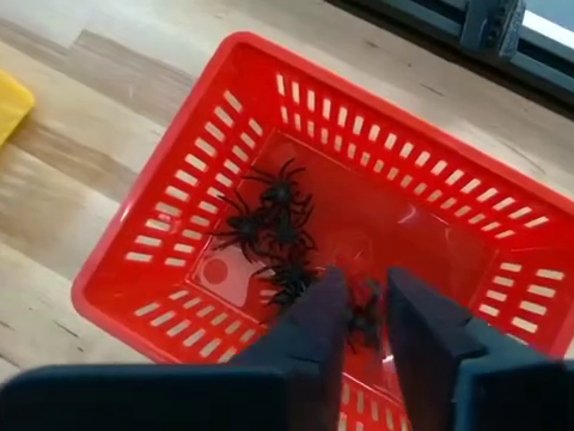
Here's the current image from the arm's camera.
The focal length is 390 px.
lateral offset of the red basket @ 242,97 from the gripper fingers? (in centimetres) left by 4.8 centimetres
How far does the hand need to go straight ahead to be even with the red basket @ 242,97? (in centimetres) 6.8 centimetres
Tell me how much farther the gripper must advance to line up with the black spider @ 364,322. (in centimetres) 5.6 centimetres
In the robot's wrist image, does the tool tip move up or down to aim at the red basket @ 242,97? up
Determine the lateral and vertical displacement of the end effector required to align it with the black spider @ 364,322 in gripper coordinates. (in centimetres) right by 0.3 centimetres, then down by 5.4 centimetres
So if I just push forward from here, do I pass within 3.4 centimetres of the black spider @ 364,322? no
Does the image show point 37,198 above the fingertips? yes
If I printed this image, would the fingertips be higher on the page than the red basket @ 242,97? no
